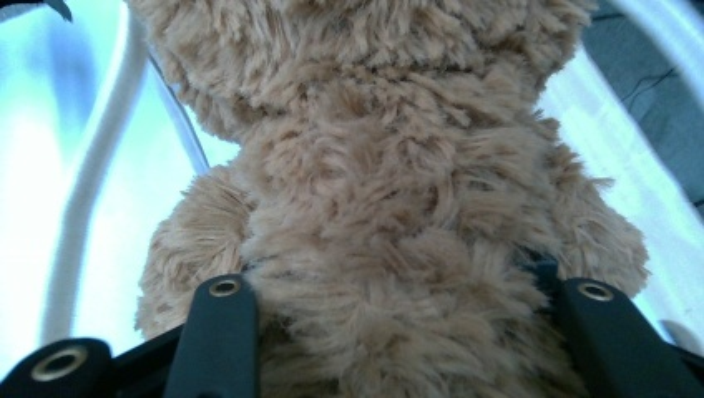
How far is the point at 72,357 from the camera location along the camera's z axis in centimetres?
5.6

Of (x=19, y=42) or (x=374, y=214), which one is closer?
(x=374, y=214)

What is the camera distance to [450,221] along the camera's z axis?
74 millimetres

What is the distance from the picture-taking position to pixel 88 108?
363mm

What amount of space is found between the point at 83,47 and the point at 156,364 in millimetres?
453

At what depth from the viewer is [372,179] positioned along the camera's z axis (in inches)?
3.00

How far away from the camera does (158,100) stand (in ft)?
1.183

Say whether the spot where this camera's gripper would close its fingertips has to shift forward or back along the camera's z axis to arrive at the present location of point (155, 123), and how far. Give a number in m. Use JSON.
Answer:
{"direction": "forward", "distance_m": 0.240}

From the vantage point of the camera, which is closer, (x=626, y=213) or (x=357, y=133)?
(x=357, y=133)

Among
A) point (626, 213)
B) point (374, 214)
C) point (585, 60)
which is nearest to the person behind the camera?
point (374, 214)

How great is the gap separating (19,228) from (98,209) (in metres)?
0.074

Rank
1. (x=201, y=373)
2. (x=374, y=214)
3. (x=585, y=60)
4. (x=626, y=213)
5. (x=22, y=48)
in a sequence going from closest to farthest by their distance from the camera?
1. (x=201, y=373)
2. (x=374, y=214)
3. (x=626, y=213)
4. (x=585, y=60)
5. (x=22, y=48)

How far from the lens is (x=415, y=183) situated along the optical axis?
0.248 ft

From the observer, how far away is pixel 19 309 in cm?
30.5

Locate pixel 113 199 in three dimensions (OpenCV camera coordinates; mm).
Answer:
(-219, 1, 331)

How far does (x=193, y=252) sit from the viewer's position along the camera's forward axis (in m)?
0.088

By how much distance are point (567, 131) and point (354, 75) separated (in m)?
0.302

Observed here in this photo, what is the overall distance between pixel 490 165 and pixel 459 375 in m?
0.042

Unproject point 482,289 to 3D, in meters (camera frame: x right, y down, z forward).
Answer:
(0.025, 0.017, 0.069)

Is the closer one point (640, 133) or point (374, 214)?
point (374, 214)

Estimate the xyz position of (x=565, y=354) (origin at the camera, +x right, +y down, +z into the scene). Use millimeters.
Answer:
(39, 28, 65)

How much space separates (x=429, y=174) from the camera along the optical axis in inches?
3.00

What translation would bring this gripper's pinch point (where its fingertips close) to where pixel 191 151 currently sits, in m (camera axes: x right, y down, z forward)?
(-0.160, -0.051, 0.227)

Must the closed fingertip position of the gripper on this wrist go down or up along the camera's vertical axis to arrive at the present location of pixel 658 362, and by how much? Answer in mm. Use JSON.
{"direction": "down", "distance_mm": 17}

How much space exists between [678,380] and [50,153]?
1.502ft

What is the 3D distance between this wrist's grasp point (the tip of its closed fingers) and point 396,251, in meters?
0.041
